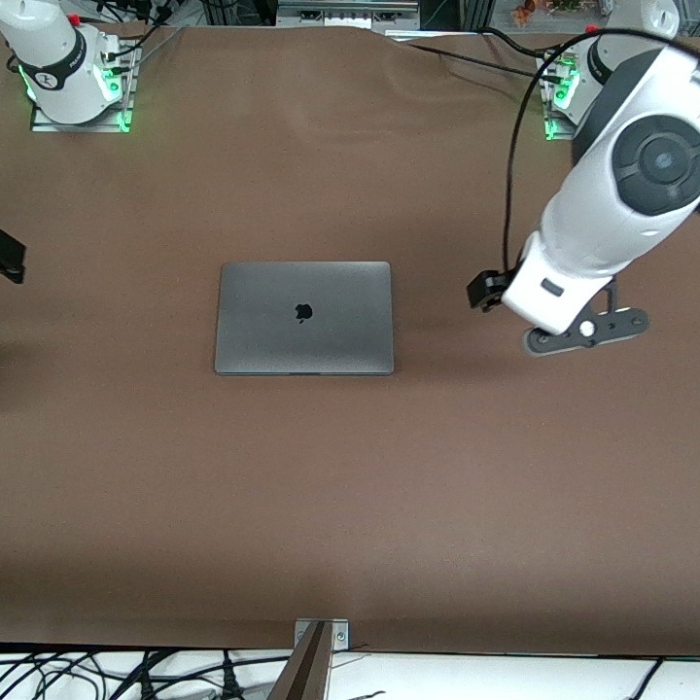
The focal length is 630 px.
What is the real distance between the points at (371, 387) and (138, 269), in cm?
47.7
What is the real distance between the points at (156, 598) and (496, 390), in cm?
64.4
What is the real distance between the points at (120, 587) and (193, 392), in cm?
32.6
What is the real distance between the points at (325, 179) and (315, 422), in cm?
47.2
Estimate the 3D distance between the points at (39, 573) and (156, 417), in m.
0.294
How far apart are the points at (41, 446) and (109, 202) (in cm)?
46.6
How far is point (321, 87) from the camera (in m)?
1.268
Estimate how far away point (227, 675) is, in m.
0.937
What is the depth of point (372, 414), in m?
1.069
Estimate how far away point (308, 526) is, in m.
1.012
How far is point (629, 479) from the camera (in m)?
1.035
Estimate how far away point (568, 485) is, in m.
1.031
